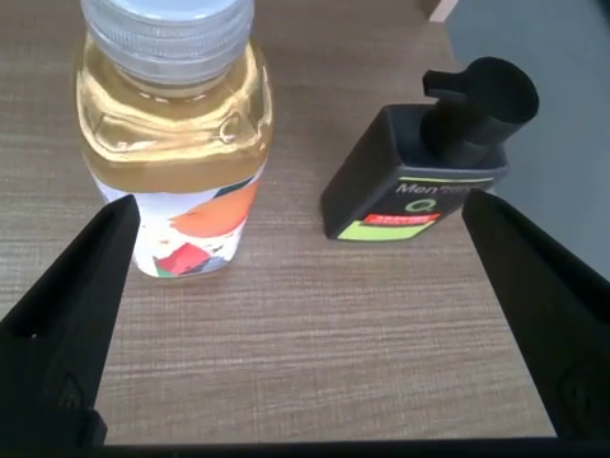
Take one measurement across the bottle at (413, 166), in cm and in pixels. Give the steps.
Actual size ≈ 13.9 cm
Edge pixels: (328, 237), (525, 74)
Size in the image = √((525 - 328)² + (237 - 74)²) = 256 px
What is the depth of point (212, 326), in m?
0.24
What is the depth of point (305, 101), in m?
0.31
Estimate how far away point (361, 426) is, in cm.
23.9
